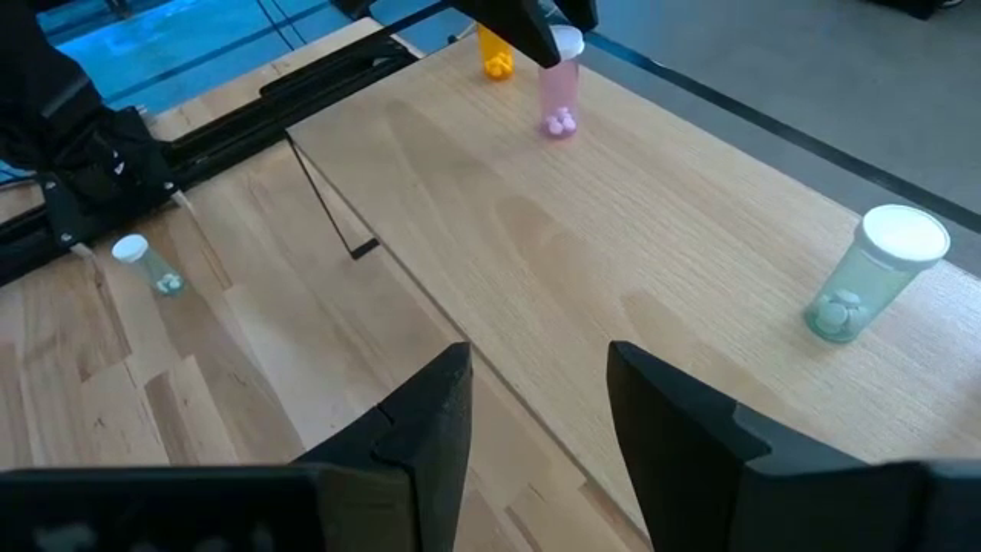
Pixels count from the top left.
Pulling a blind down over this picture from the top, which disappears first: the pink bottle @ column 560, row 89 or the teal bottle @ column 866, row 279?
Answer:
the pink bottle
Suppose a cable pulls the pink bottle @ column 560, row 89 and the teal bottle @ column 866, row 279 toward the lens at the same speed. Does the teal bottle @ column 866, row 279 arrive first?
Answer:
yes
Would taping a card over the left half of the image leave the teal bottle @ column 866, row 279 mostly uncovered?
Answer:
yes
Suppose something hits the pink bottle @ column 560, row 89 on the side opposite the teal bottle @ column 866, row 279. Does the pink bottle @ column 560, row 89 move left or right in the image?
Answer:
right
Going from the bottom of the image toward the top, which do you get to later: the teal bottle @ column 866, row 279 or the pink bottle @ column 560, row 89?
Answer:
the pink bottle
